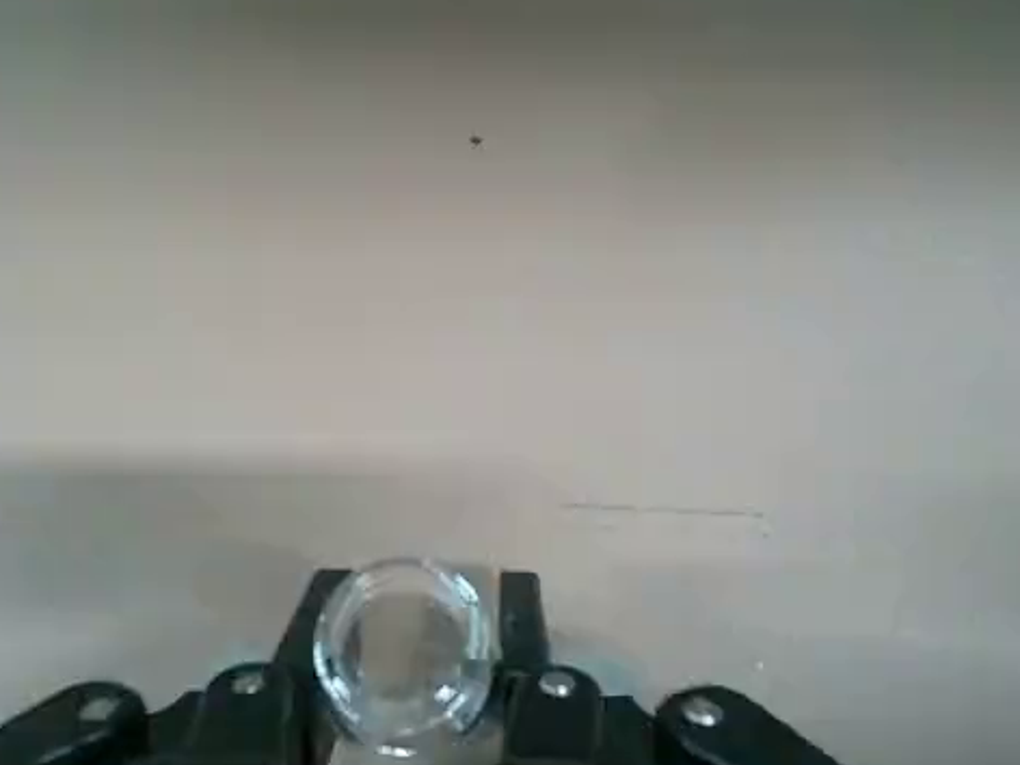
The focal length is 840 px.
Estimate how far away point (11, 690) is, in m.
0.18
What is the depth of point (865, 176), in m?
0.24
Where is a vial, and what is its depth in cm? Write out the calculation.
Pixel: (405, 632)
Opposite edges: (330, 702), (488, 698)
Size in the image = √((488 - 330)² + (702 - 698)²) = 158 px
Physical size ≈ 2.3 cm
Distance from the camera = focal length · physical size / size in the image = 840 · 2.3 / 158 = 12.2 cm
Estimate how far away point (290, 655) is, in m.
0.12
